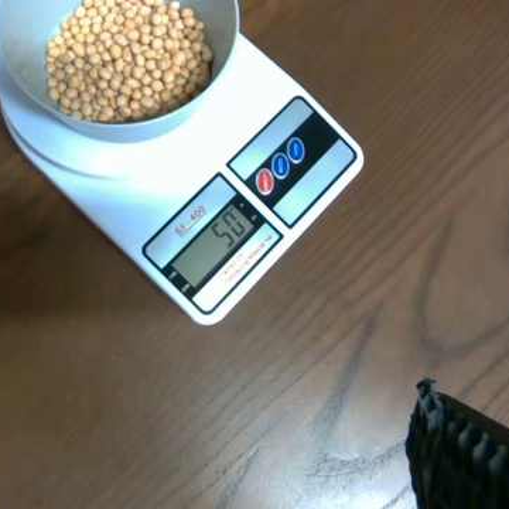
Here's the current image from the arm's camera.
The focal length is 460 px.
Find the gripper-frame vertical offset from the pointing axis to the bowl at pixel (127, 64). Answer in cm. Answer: Up by 5.5 cm.
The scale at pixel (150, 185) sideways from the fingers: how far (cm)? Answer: Left by 2.6 cm.
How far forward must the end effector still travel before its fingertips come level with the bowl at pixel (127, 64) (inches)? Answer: About 7.9 in.
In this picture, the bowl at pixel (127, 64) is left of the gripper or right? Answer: Left.
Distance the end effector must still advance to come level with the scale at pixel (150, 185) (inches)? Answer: About 7.4 in.
